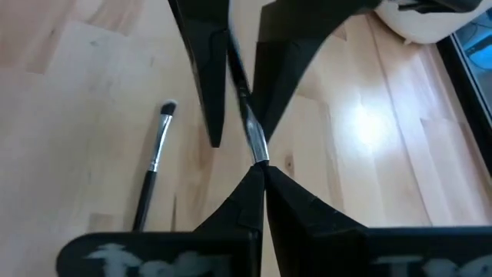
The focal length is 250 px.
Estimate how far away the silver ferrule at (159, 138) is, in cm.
16.8
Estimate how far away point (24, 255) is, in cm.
11.8
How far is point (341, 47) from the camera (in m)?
0.281
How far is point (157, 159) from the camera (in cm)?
15.8
